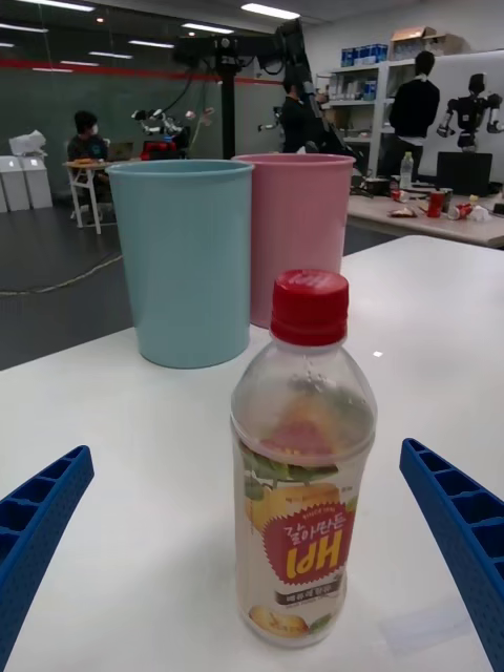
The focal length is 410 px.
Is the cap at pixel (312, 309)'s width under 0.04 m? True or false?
true
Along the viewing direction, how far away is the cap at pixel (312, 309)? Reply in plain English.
Seen from the camera, the cap at pixel (312, 309) lies at a depth of 15.5 cm.
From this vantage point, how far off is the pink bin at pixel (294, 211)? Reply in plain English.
From where the picture was taken, the pink bin at pixel (294, 211) is about 50.2 cm away.
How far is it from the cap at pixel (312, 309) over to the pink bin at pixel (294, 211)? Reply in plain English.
Measured in 3D, the distance from the cap at pixel (312, 309) to the pink bin at pixel (294, 211) is 37.8 cm.
